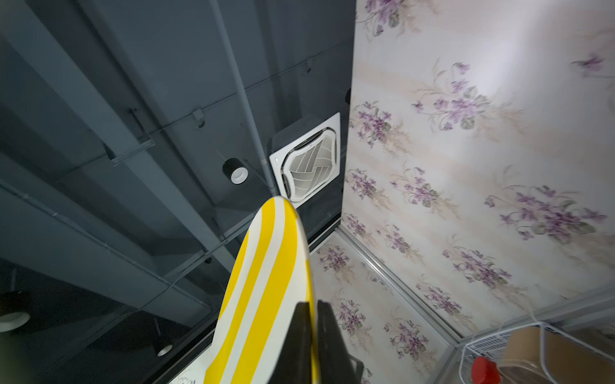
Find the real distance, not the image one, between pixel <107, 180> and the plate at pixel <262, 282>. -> The distance is about 2.60 m.
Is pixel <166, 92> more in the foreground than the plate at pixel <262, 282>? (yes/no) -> no
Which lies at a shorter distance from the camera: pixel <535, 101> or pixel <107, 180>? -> Pixel <535, 101> is in front.
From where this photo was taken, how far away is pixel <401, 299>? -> Its depth is about 0.79 m.
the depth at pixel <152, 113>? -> The camera is 1.99 m from pixel <152, 113>.
